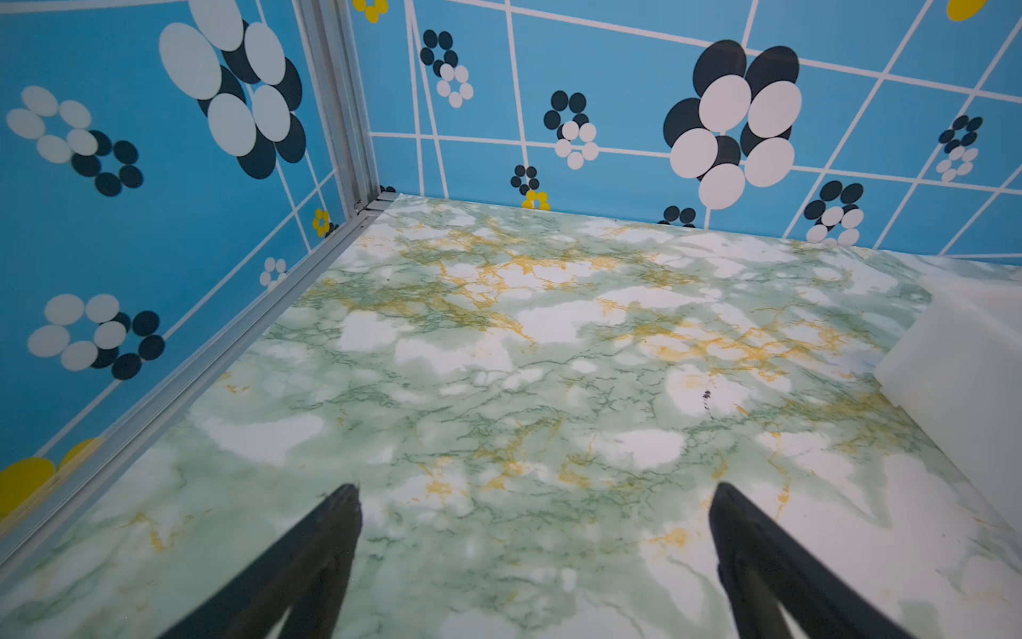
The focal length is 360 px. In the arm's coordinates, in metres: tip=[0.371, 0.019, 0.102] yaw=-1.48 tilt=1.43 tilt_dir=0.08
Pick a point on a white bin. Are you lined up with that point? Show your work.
White bin: pixel (949, 374)
Going straight down, the gripper lands at: (511, 632)
Error right in the image: about 0.260 m
Error up in the image: about 0.102 m
Image right, in the arm's axes = (cos(yaw), sin(yaw)) = (cos(-1.48), sin(-1.48)) = (0.091, -0.996)
Image up, in the arm's axes = (-sin(yaw), cos(yaw)) = (0.996, 0.091)
Move = error right * image right + error up * image up = 0.260 * (0.091, -0.996) + 0.102 * (0.996, 0.091) = (0.125, -0.250) m
Goal = tip + move = (0.371, 0.019) + (0.125, -0.250) = (0.496, -0.231) m
Distance to move = sqrt(0.125^2 + (-0.250)^2) = 0.280 m
Lined up (within 0.02 m)? 0.280 >= 0.02, so no
